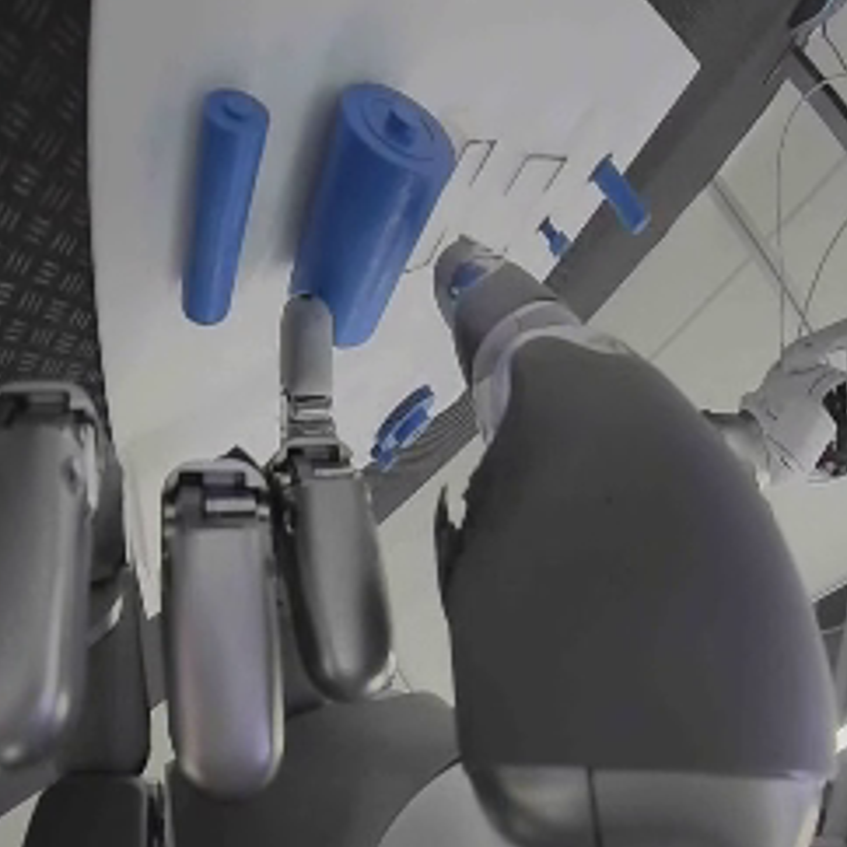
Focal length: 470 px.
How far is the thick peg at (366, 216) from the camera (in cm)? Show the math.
Physical span ≈ 3.0 cm
Edges: (312, 190), (415, 241)
Span in pixels = sqrt((415 - 312)^2 + (241 - 190)^2) = 115 px
Depth = focal length * physical span / span in pixels = 470 * 3.0 / 115 = 12.3 cm
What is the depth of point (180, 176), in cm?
9.7
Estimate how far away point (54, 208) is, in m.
0.08
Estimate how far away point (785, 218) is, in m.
1.05
